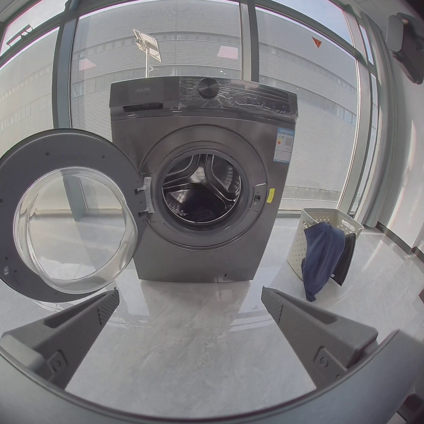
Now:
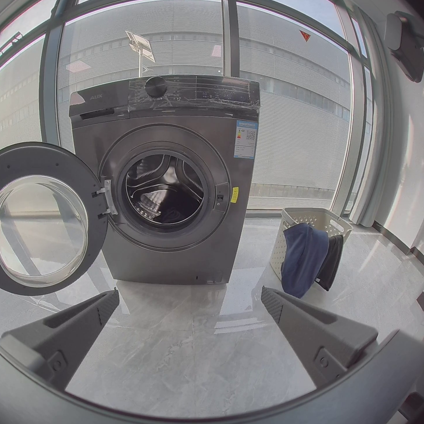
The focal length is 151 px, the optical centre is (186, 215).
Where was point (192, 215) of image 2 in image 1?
[226, 214]
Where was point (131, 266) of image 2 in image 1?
[161, 265]
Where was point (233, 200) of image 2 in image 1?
[268, 200]
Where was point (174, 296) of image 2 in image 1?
[203, 294]
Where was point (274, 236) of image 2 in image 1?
[289, 235]
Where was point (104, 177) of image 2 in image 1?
[144, 174]
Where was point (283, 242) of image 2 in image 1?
[303, 241]
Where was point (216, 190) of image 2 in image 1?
[255, 190]
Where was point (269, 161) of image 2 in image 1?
hidden
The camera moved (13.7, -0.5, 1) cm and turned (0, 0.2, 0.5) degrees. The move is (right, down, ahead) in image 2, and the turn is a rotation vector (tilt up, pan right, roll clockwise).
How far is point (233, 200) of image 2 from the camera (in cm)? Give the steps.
In image 1: (268, 200)
Lens distortion: too large to triangulate
Depth by eye ≈ 49.3 cm
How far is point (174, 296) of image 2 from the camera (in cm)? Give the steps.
In image 1: (203, 294)
Lens distortion: too large to triangulate
Depth by eye ≈ 66.3 cm
